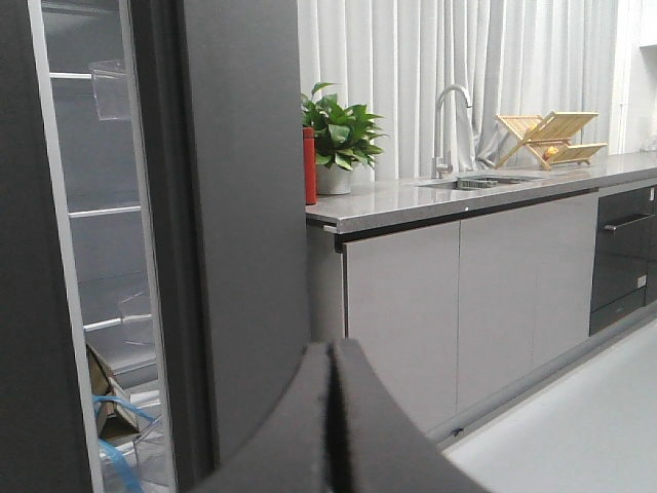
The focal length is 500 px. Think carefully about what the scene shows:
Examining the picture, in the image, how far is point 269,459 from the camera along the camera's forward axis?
0.069 metres

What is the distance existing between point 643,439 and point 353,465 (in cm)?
237.3

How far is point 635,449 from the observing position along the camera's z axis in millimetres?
1918

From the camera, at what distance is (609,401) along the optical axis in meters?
2.063

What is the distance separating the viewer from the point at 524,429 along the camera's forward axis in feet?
5.968

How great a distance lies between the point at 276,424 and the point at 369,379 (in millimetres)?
22

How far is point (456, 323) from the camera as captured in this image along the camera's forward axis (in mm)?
1486

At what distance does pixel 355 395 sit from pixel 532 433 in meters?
1.991

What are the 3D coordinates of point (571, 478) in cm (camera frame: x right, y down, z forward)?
(81.5, 82.5, 172.9)

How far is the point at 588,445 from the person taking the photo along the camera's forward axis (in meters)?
1.863

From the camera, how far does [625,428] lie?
1979mm

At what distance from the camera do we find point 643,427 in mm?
2011

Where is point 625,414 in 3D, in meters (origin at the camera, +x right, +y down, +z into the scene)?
(1.177, 0.716, 2.036)

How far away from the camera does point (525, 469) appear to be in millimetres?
1687

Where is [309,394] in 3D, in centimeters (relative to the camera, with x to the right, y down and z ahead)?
(-0.4, 2.8, 8.7)
